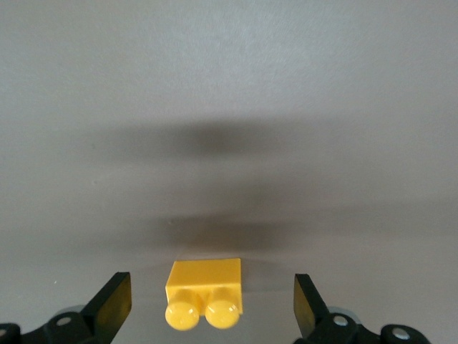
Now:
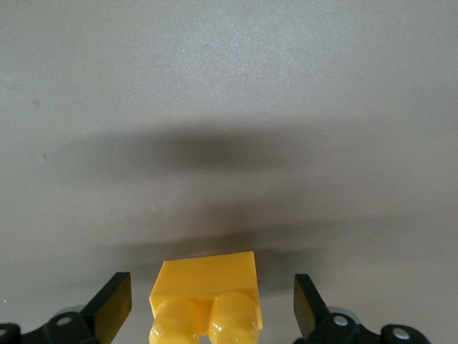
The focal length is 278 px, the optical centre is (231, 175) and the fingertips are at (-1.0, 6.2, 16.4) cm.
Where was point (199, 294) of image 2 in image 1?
[200, 287]
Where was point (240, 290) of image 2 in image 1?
[228, 285]
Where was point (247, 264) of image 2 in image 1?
[235, 267]
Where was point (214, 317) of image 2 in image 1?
[210, 303]
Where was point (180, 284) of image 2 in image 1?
[187, 279]
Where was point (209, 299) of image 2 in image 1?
[207, 290]
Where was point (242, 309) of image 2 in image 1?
[230, 299]
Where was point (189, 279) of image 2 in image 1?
[193, 276]
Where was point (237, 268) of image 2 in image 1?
[227, 270]
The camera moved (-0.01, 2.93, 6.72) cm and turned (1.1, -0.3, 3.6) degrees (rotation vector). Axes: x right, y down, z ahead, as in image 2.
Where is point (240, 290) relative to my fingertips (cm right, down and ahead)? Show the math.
Match in image 1: (228, 285)
Lens distortion: small
With the camera's turn undone = (228, 285) rotated by (-1.1, 0.3, -3.6) degrees = (237, 291)
Shift in x = 237 - 240 = -3 px, too small to triangulate
Estimated depth ≈ 15.8 cm
Right of the camera = (x - centre x) · depth / focal length = (240 - 231) · 15.8 / 278 = 0.5 cm
Down from the camera = (y - centre y) · depth / focal length = (290 - 175) · 15.8 / 278 = 6.5 cm
From the fingertips = (right, down, depth) - fingertips = (0.5, 6.5, 15.8) - (-1.0, 6.2, 16.4) = (1.5, 0.3, -0.6) cm
Would closing now pinch that exact spot? yes
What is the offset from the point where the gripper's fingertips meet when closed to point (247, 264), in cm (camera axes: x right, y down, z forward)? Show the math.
Match in image 1: (235, 267)
Lens distortion: small
With the camera's turn undone = (235, 267) rotated by (-1.1, 0.3, -3.6) degrees = (242, 272)
Shift in y = 272 - 264 = 8 px, too small to triangulate
Estimated depth ≈ 17.9 cm
Right of the camera = (x - centre x) · depth / focal length = (247 - 231) · 17.9 / 278 = 1.0 cm
Down from the camera = (y - centre y) · depth / focal length = (264 - 175) · 17.9 / 278 = 5.7 cm
From the fingertips = (right, down, depth) - fingertips = (1.0, 5.7, 17.9) - (-1.0, 6.2, 16.4) = (2.0, -0.5, 1.5) cm
Would closing now pinch that exact spot? no
